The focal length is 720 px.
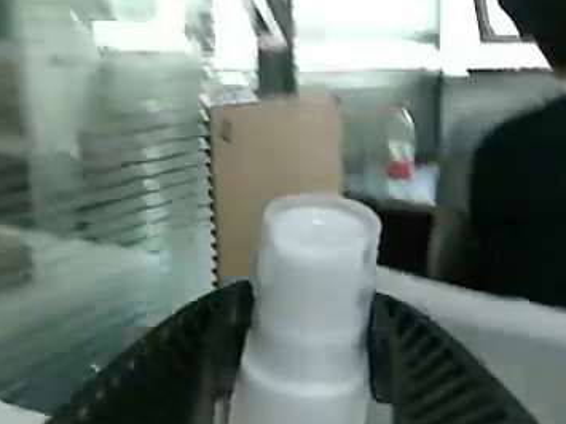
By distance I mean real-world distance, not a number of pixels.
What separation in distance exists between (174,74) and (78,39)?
7.04 inches

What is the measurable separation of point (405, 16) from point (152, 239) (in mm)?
989

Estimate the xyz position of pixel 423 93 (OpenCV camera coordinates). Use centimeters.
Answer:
(37.4, -31.7, 188.8)

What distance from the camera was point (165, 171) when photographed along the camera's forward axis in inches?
42.64

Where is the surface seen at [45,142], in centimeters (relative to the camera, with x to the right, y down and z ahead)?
(-28.8, -8.5, 90.4)

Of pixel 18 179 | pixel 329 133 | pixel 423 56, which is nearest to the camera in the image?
pixel 18 179

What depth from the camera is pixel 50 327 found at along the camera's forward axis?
957 mm

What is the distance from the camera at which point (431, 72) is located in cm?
193.0

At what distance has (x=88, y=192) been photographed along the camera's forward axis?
97.2 centimetres

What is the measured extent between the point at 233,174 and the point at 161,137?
0.383 ft

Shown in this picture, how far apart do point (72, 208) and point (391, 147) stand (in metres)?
0.869

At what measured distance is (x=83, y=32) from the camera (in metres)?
0.931

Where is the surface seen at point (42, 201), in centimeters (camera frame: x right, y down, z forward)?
(-29.4, -1.3, 91.2)

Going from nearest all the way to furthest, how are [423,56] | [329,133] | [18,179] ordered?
[18,179] < [329,133] < [423,56]

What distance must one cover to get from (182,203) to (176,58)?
0.219 metres

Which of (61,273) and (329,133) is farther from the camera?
(329,133)

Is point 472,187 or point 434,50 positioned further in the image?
point 434,50

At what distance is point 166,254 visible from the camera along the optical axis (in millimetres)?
1109

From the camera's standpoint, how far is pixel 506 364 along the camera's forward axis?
1.568ft

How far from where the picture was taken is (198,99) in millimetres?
1128

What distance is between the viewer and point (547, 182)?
2.828 ft

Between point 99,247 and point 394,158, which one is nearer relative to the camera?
point 99,247

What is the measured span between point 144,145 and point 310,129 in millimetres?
300
